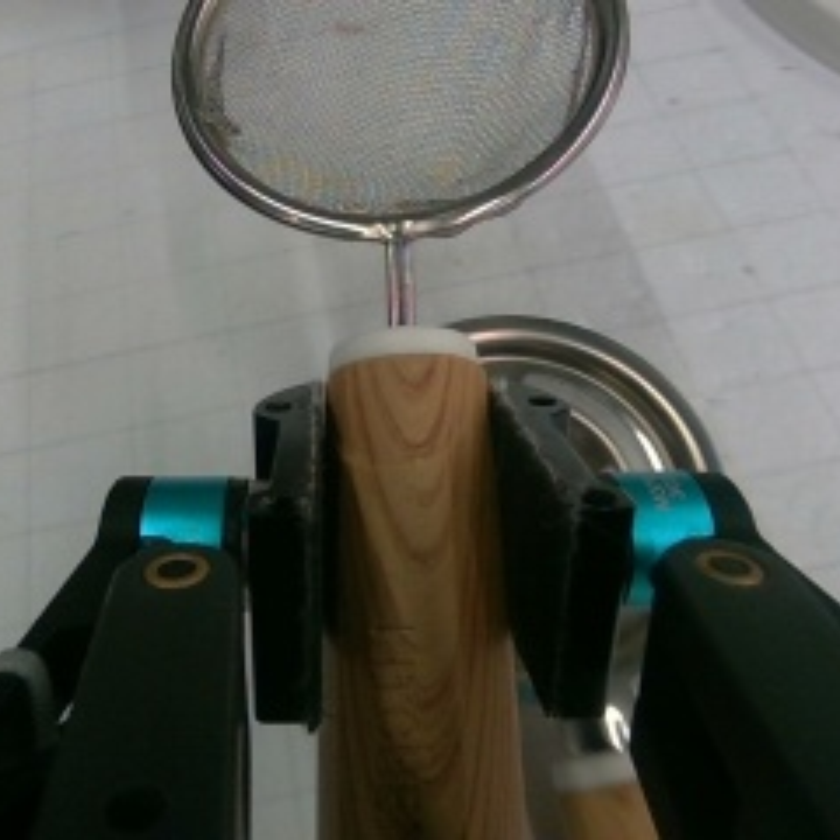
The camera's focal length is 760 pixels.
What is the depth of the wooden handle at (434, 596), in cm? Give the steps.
Actual size ≈ 1.7 cm
Edge pixels: (337, 596), (502, 596)
Apparent size = 502 − 337 = 165 px
Depth = focal length × actual size / apparent size = 760 × 1.7 / 165 = 7.8 cm
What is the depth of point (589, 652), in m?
0.07
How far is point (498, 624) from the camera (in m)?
0.08
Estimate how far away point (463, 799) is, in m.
0.07
